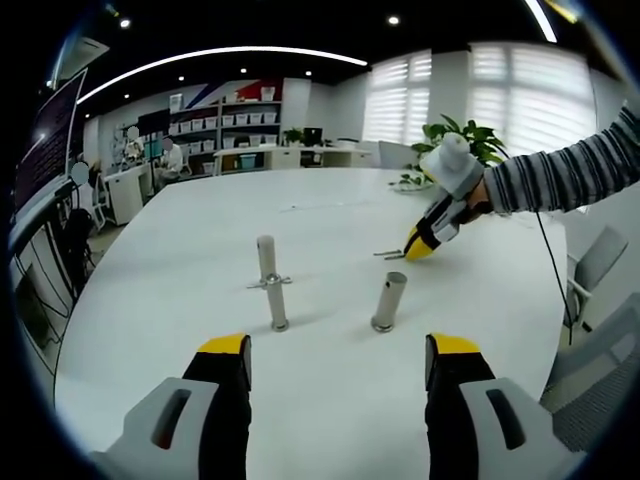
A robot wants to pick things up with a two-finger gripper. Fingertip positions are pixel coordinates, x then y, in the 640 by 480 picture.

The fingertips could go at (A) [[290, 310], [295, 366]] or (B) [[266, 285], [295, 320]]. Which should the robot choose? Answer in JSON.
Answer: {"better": "B", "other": "finger_hits_object"}

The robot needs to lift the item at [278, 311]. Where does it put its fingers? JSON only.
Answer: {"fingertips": [[260, 305], [291, 302]]}

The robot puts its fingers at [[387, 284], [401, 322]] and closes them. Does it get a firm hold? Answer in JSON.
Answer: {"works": true}

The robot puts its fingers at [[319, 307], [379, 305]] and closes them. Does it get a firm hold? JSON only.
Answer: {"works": false, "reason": "finger_hits_object"}

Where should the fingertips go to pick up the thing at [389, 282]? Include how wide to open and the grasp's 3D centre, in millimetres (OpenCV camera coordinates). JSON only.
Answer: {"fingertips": [[363, 291], [415, 314]], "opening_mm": 58, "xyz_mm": [55, 57, 198]}

